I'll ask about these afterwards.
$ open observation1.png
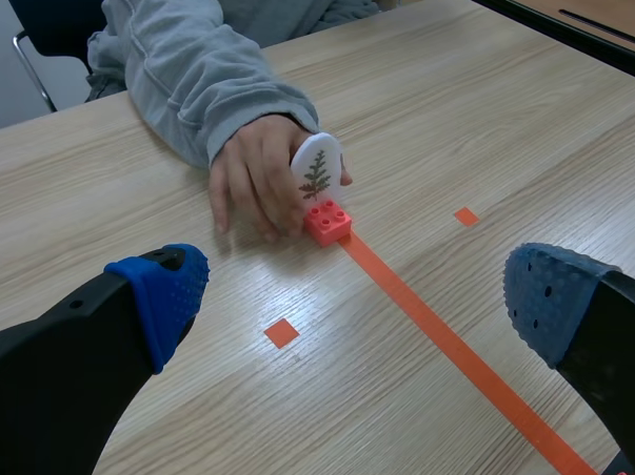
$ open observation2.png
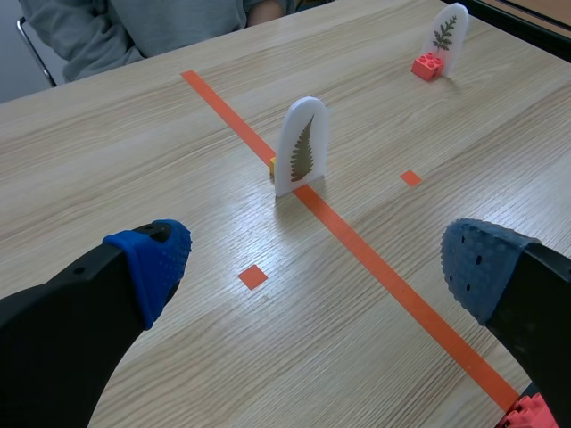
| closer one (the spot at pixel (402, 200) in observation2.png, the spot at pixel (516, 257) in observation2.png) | The spot at pixel (516, 257) in observation2.png |
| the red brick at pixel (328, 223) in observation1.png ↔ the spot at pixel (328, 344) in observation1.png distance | 11 centimeters |
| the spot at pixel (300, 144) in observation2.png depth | 33 centimeters |
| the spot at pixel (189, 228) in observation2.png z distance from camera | 34 centimeters |
